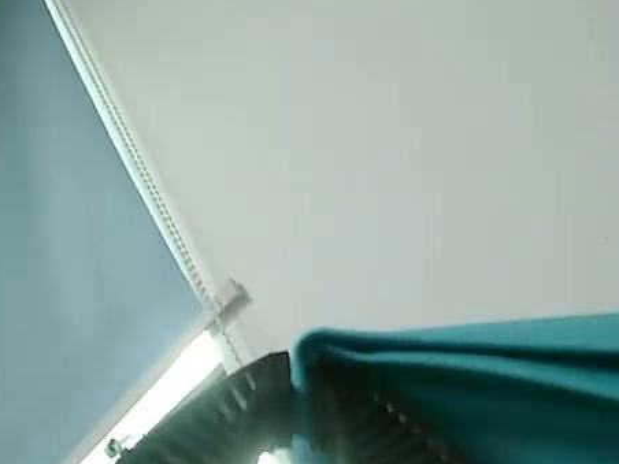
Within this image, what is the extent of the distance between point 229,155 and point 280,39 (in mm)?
161

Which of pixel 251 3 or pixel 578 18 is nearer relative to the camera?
pixel 578 18

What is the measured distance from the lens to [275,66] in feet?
2.606

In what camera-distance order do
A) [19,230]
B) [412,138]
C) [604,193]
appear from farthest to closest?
[19,230] → [412,138] → [604,193]

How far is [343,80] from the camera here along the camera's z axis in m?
0.729

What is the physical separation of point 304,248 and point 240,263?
10.4cm

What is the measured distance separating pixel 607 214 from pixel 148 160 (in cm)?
63.6

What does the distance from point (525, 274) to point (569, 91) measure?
17.5 cm

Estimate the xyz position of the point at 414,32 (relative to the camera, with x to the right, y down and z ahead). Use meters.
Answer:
(0.114, -0.217, 0.679)

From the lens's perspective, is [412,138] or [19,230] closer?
[412,138]

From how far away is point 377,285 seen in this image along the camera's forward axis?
668 millimetres

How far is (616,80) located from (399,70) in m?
0.226

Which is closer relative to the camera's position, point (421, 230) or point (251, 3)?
point (421, 230)

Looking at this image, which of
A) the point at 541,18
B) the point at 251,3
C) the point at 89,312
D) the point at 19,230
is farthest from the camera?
the point at 19,230

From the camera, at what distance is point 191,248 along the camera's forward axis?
0.850 m

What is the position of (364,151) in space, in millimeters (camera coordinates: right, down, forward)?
(63, -91, 698)

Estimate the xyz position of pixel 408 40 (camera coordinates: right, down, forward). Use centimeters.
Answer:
(10.9, -20.9, 68.3)

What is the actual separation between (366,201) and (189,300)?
35.1cm

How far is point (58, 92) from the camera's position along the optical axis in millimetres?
1186

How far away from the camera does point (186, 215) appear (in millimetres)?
861

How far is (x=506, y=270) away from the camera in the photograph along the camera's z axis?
1.922 ft

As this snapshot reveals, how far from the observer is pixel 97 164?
1088mm

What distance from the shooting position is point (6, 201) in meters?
1.260
